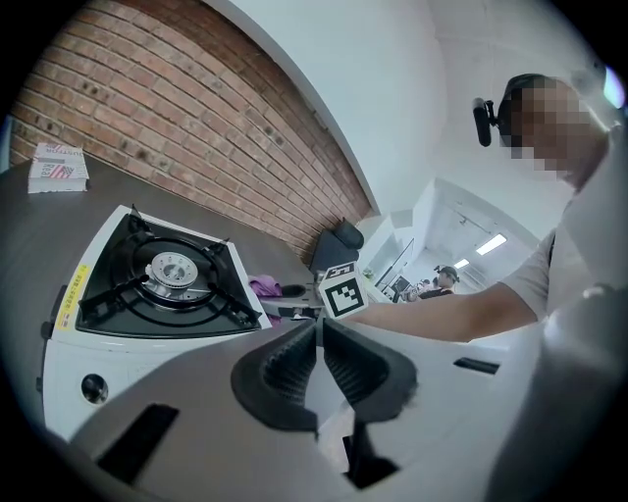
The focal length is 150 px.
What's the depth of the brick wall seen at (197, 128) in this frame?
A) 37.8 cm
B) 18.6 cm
A) 37.8 cm
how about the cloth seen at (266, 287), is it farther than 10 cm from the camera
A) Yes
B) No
A) Yes
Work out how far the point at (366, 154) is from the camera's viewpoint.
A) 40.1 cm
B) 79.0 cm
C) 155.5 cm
B) 79.0 cm
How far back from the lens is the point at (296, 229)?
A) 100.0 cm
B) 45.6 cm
A) 100.0 cm
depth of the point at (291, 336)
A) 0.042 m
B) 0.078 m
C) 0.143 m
B) 0.078 m
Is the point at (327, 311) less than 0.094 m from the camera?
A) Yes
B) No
B) No
